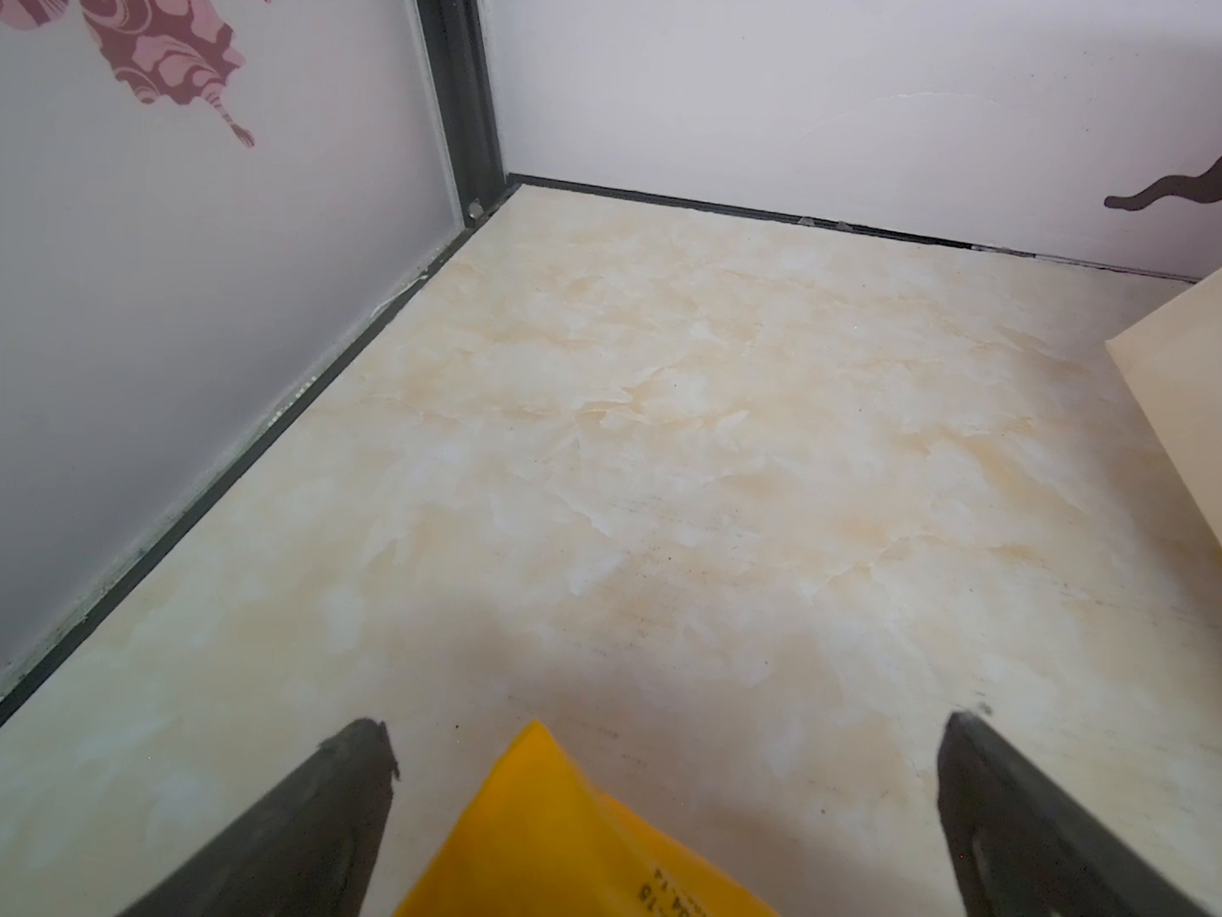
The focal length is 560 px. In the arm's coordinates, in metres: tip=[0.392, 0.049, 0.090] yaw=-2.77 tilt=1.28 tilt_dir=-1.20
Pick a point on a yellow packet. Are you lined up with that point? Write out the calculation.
Yellow packet: pixel (585, 867)
Going straight down, the gripper lands at: (647, 873)
Offset right in the image ≈ -0.011 m
Offset up in the image ≈ -0.012 m
Image right, in the arm's axes = (cos(yaw), sin(yaw)) = (cos(-2.77), sin(-2.77)) = (-0.932, -0.363)
Image up, in the arm's axes = (-sin(yaw), cos(yaw)) = (0.363, -0.932)
Move = offset right × image right + offset up × image up = -0.011 × (-0.932, -0.363) + (-0.012) × (0.363, -0.932) = (0.006, 0.015) m
Goal = tip + move = (0.392, 0.049) + (0.006, 0.015) = (0.398, 0.064) m
Distance to move = √(0.006² + 0.015²) = 0.016 m
Lined up (within 0.02 m)? 0.016 < 0.02, so yes
